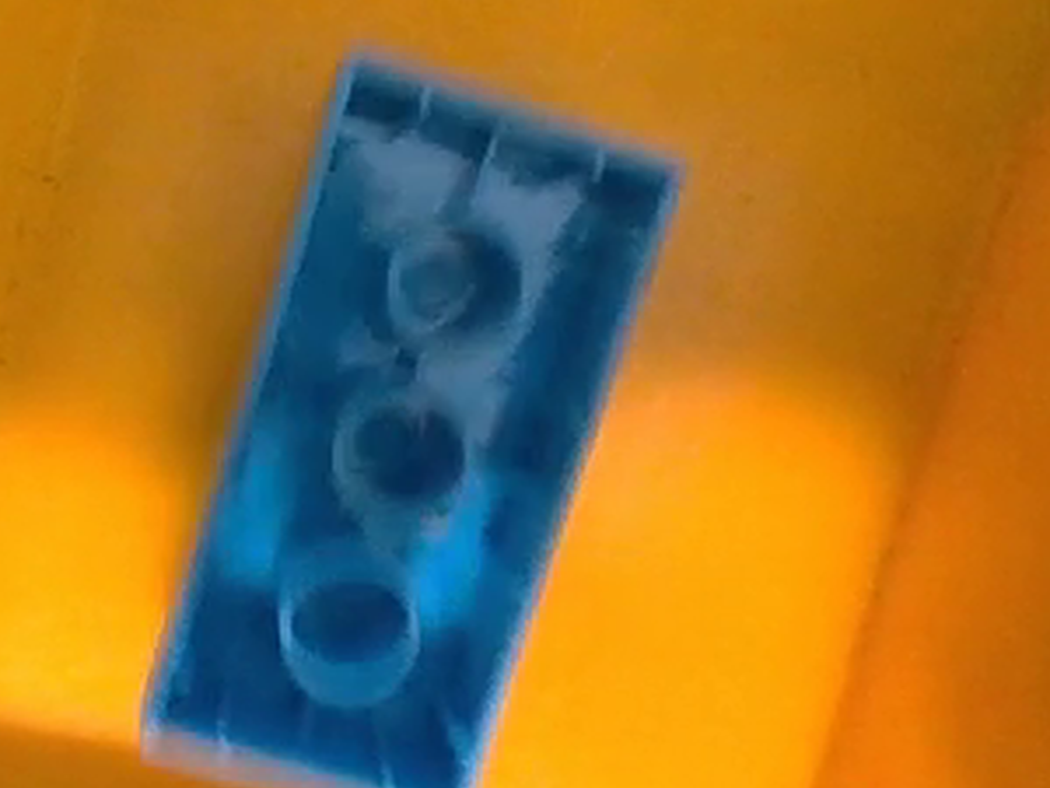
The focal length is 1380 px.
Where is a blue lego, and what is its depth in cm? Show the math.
Position in the image: (477, 239)
Opposite edges: (293, 783), (517, 109)
Size in pixels = sqrt((517 - 293)^2 + (783 - 109)^2) = 710 px
True size: about 6.4 cm
Depth = focal length * true size / size in pixels = 1380 * 6.4 / 710 = 12.4 cm
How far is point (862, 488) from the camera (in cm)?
14.8
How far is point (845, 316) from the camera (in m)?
0.146
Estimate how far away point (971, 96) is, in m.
0.143
